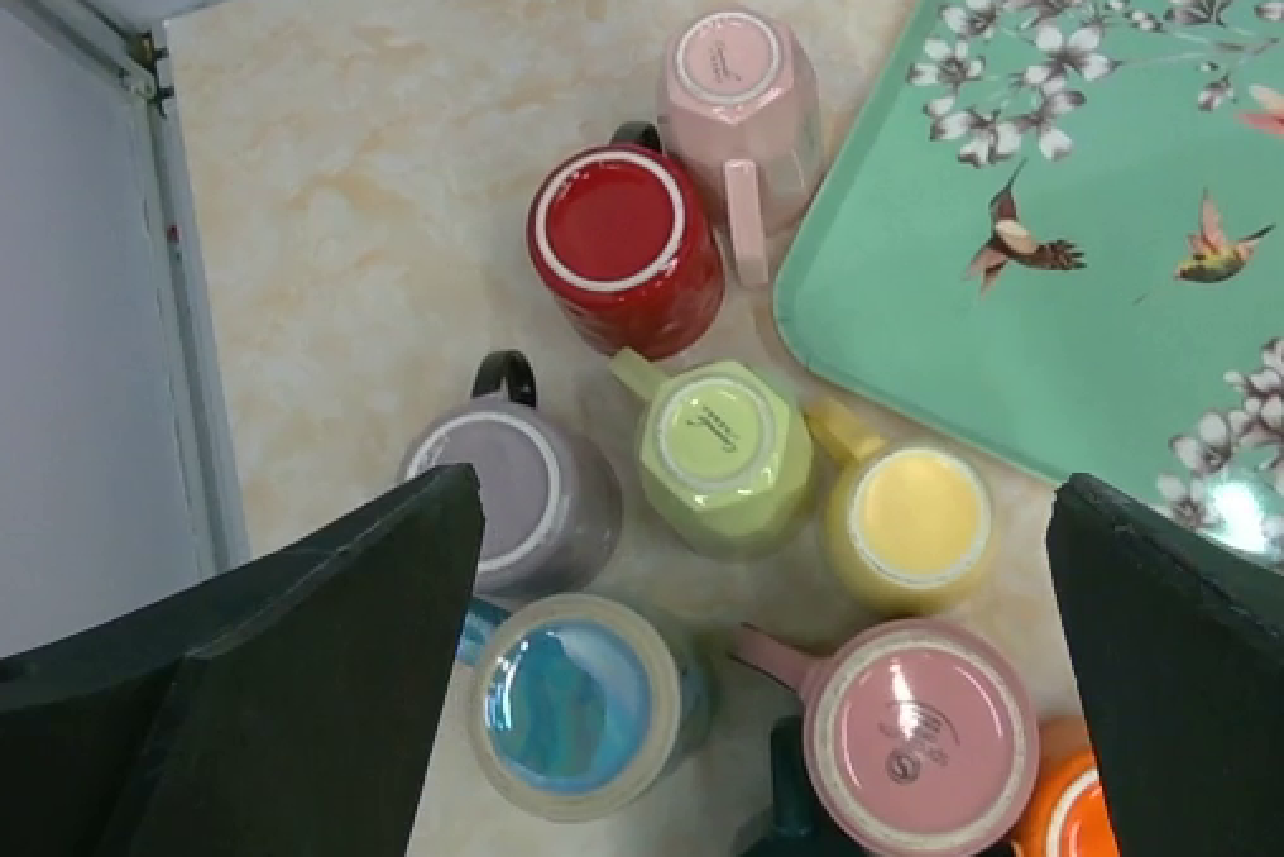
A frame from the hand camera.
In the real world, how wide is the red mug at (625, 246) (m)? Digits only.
0.077

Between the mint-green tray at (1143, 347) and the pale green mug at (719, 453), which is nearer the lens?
pale green mug

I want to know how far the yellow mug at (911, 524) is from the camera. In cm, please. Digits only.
39.1

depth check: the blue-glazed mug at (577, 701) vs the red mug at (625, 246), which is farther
red mug

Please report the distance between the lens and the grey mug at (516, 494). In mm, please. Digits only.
424

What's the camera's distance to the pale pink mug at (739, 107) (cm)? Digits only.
43.8

